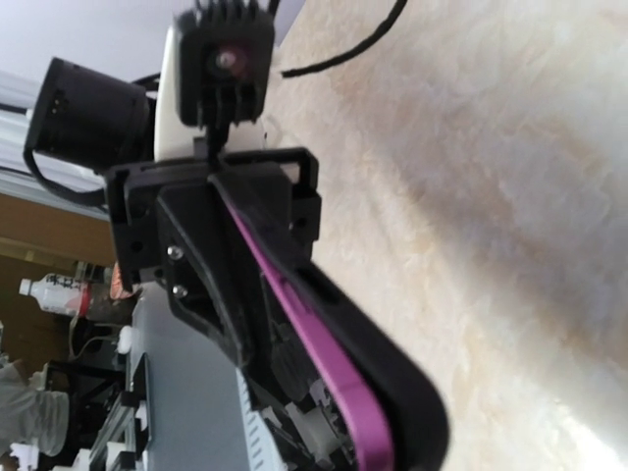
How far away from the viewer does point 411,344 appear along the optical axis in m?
0.296

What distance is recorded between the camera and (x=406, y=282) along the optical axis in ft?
1.033

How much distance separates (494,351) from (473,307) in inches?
1.12

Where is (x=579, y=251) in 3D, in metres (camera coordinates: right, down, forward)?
(0.125, 0.007, 0.214)

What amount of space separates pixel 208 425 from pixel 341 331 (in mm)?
462

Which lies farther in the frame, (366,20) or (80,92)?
(366,20)

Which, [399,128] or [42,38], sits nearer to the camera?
[399,128]

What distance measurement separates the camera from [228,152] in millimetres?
234

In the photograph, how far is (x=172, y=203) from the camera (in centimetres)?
19.1

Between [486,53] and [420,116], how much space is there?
0.065 m

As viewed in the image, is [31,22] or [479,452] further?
[31,22]

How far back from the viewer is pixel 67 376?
3144 millimetres

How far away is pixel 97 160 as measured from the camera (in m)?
0.265

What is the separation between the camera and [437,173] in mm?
314

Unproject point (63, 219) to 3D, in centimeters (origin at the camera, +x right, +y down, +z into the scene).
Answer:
(-80.4, -5.4, 153.9)

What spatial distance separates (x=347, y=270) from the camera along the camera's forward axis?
37.4 centimetres

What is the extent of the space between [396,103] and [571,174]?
171 mm
